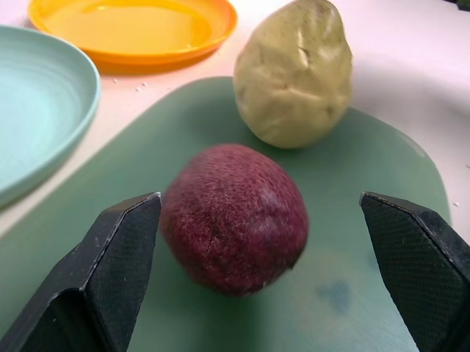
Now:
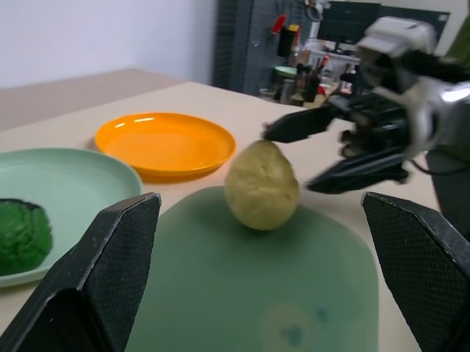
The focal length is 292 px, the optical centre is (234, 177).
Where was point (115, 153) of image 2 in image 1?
[63, 33]
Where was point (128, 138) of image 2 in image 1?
[82, 12]
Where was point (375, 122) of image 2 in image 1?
out of view
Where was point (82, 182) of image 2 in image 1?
[14, 77]
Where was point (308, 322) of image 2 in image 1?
[358, 273]
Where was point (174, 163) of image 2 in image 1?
[150, 45]
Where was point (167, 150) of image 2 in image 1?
[139, 27]
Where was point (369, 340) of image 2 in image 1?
hidden
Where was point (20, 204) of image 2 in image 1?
out of view
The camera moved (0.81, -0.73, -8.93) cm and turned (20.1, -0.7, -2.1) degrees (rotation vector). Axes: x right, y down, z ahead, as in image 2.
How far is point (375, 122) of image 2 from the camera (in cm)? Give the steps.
Match in image 1: out of view, so can't triangulate
Depth by eye ≈ 22.7 cm
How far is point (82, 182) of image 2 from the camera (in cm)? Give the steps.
Match in image 1: (14, 77)
Lens distortion: small
Without the rotation = (14, 77) rotated by (-20.1, 0.7, 2.1) degrees = (34, 176)
Parallax in x = 34 - 82 = -48 px
Pixels from centre = 34 - 234 = -200 px
Depth = (focal length × move right - pixels from centre × move ahead) / parallax = (292 × 0.81 - (-200) × (-8.93)) / (-48) = (236.52 - 1786) / (-48) = -1549.48 / (-48) = 32.3 cm
